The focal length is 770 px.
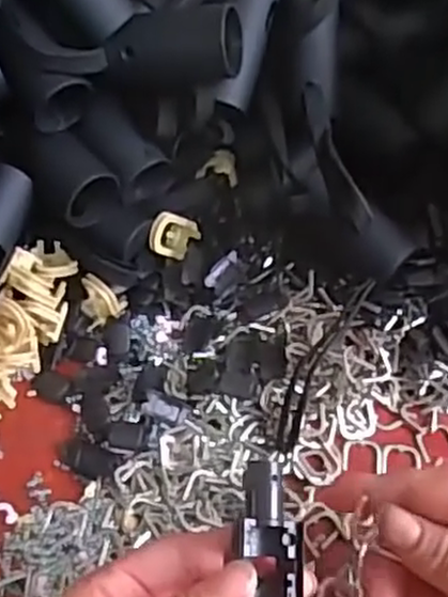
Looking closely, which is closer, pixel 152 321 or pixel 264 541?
pixel 264 541

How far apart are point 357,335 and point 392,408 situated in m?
0.040

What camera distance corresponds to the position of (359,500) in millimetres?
297

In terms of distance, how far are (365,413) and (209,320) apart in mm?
89

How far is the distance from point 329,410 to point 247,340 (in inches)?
2.06

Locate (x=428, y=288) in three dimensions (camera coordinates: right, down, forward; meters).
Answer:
(0.103, -0.004, 0.399)

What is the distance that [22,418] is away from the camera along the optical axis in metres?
0.374

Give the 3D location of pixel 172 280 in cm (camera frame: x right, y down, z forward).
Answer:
(-2.6, -0.9, 39.7)

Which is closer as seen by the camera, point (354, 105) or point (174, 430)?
point (174, 430)

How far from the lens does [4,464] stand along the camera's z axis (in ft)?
1.183

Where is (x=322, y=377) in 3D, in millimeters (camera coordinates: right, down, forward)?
(47, 38, 372)

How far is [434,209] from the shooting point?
40.2 centimetres

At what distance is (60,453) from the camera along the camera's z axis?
362 mm

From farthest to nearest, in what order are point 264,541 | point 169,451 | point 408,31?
point 408,31, point 169,451, point 264,541

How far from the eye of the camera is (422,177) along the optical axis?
1.335ft

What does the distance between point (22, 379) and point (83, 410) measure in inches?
1.44

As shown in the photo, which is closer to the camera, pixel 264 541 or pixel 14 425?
pixel 264 541

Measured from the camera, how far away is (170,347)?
0.378 meters

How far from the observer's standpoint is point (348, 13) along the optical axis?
41.0 cm

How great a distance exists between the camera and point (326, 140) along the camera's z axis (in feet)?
1.149

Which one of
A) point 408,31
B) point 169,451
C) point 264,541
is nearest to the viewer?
point 264,541

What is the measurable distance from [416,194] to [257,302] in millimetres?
100

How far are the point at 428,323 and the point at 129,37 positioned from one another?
19.1 centimetres
